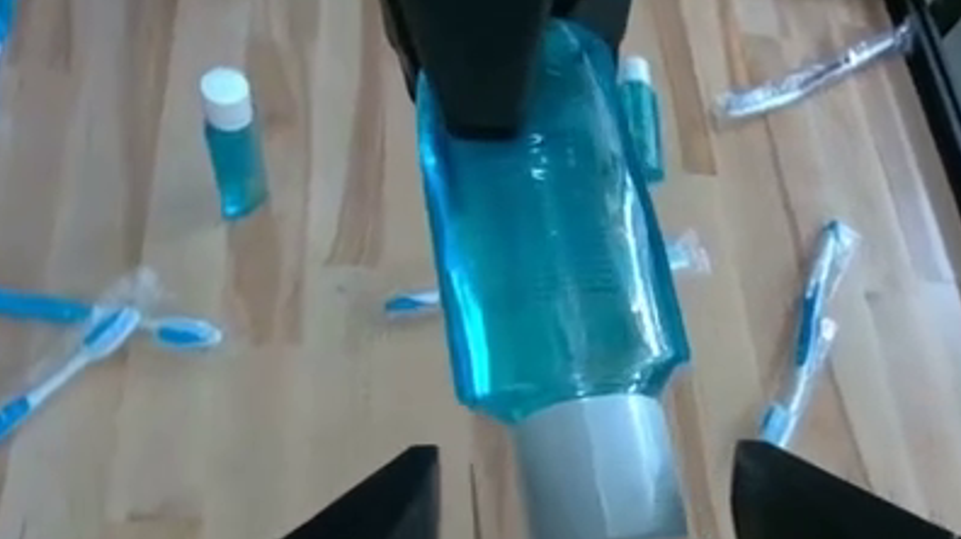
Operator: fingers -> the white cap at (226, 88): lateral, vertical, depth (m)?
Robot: left: 0.156 m; up: 0.040 m; forward: 0.304 m
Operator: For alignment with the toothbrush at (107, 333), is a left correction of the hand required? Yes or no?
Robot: yes
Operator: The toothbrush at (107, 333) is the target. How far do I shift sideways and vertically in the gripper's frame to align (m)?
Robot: left: 0.220 m; down: 0.075 m
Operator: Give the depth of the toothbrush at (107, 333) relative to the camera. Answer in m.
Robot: 0.393 m
